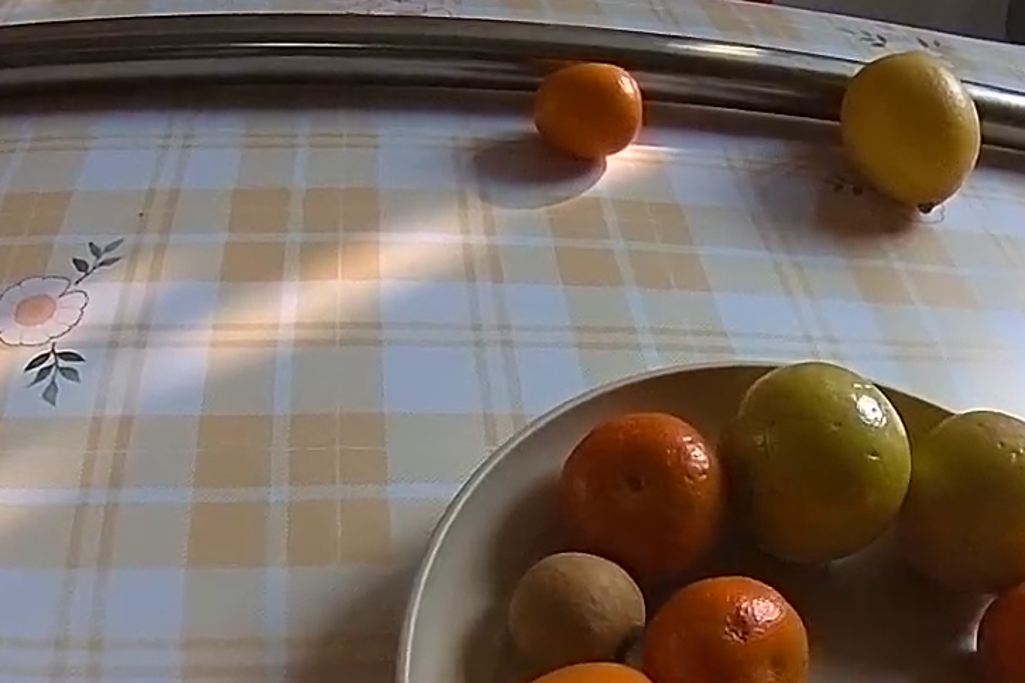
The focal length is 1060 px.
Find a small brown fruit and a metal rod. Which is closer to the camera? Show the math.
Small brown fruit: at (575, 610), depth ≈ 21.3 cm
Metal rod: at (26, 61), depth ≈ 31.9 cm
Comparison: 21.3 < 31.9
Closer: small brown fruit
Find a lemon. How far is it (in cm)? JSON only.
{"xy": [904, 119], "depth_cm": 37.0}
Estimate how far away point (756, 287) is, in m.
0.343
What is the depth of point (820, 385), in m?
0.240
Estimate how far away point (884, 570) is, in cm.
26.6
